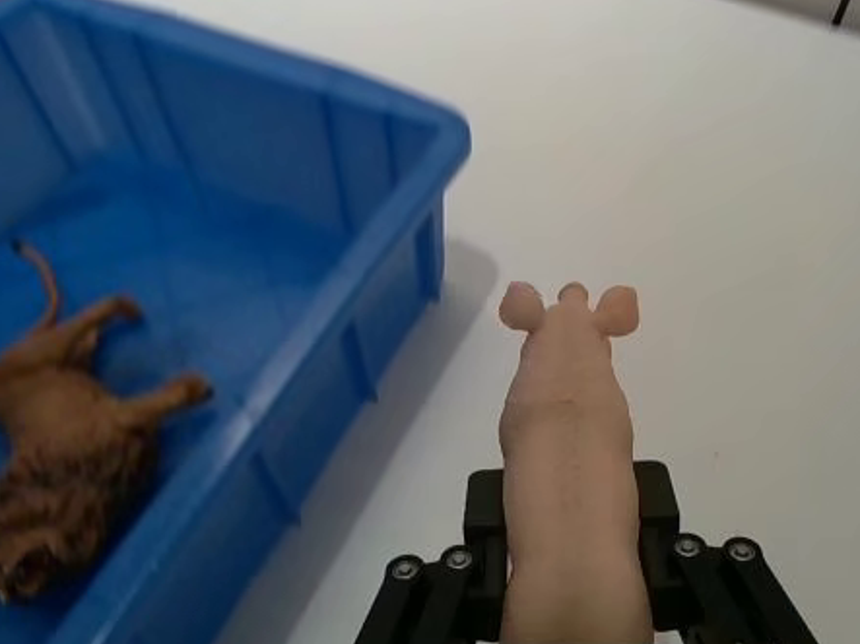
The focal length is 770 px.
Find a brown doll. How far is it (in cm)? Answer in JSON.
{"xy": [63, 456], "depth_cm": 20.5}
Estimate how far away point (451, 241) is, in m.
0.311
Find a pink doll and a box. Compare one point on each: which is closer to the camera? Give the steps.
Pink doll: at (567, 443), depth ≈ 15.4 cm
Box: at (424, 144), depth ≈ 25.0 cm
Comparison: 15.4 < 25.0
Closer: pink doll
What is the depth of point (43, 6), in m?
0.269
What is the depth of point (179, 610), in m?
0.183
